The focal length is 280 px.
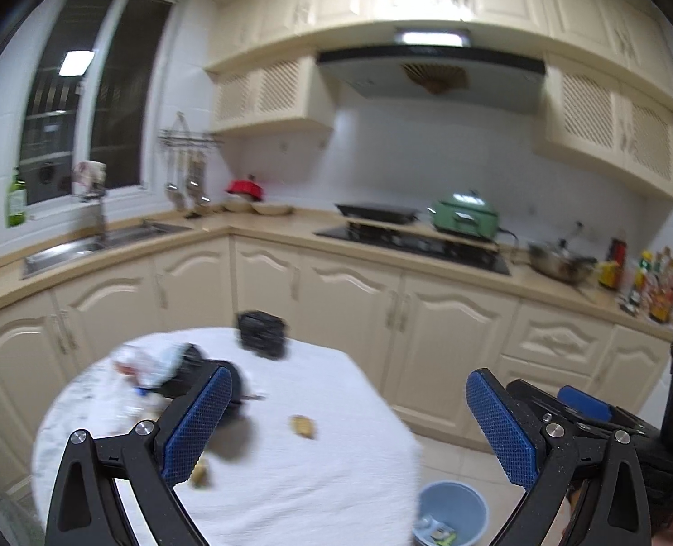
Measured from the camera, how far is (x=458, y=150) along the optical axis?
1343mm

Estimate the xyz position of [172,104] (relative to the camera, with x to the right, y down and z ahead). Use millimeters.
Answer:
(-1018, -1058, 1360)

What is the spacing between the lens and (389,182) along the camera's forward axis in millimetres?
1559

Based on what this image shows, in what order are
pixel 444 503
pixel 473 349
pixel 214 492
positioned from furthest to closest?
pixel 473 349, pixel 444 503, pixel 214 492

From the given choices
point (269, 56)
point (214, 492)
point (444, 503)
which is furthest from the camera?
point (269, 56)

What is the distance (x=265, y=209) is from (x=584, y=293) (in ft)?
5.643

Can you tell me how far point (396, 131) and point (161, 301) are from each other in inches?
56.65

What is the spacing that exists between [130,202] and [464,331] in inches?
70.55

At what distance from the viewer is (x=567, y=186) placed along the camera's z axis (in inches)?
43.91

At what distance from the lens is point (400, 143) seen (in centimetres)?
147.2

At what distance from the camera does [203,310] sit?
4.098 ft

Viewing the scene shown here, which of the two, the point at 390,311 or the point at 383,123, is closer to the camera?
the point at 390,311

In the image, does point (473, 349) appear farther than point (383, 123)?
No

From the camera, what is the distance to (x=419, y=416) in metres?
1.177

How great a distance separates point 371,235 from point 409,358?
0.548 m

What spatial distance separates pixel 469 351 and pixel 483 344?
0.063 m

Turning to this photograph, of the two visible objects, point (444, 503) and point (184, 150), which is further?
point (184, 150)

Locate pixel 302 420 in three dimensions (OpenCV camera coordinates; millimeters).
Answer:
(-46, 191, 343)

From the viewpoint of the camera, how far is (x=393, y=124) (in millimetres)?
1457

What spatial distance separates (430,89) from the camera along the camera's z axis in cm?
113.3

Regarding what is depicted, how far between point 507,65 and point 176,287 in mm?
1580

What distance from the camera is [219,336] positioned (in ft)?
1.731

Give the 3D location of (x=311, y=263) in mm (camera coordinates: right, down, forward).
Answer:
(-106, -42, 1225)
